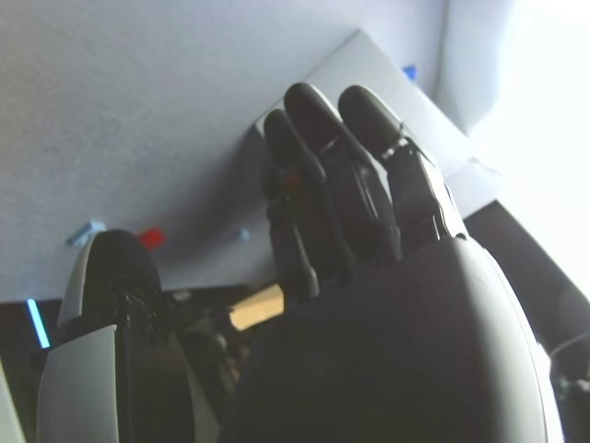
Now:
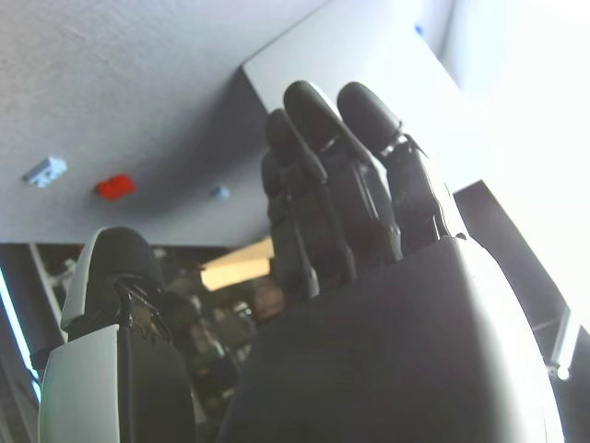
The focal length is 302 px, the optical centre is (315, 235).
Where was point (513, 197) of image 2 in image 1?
[527, 211]
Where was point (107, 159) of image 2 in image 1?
[140, 217]
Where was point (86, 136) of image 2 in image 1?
[122, 200]
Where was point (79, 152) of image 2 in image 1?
[116, 214]
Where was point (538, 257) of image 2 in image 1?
[562, 269]
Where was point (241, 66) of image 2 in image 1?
[253, 124]
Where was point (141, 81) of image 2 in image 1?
[168, 149]
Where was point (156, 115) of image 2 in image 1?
[181, 175]
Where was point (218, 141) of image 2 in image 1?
[237, 190]
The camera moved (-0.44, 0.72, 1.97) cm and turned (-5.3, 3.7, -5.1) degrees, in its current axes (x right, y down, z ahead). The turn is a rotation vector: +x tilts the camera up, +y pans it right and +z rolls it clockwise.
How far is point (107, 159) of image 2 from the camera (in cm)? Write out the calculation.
Match in image 1: (140, 217)
Lens distortion: small
Corrected for the turn = (140, 217) rotated by (5.3, -3.7, 5.1) degrees = (114, 170)
Disparity in y = 170 - 159 = 11 px
Pixels from centre = 170 - 235 = -65 px
Depth = (focal length × move down - pixels from centre × move ahead) / disparity = (302 × 0.72 - (-65) × 1.97) / 11 = (217.44 - (-128.05)) / 11 = 345.49 / 11 = 31.4 cm
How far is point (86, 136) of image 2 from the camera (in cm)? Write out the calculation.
Match in image 1: (122, 200)
Lens distortion: small
Corrected for the turn = (122, 200) rotated by (5.3, -3.7, 5.1) degrees = (95, 150)
Disparity in y = 150 - 136 = 14 px
Pixels from centre = 150 - 235 = -85 px
Depth = (focal length × move down - pixels from centre × move ahead) / disparity = (302 × 0.72 - (-85) × 1.97) / 14 = (217.44 - (-167.45)) / 14 = 384.89 / 14 = 27.5 cm
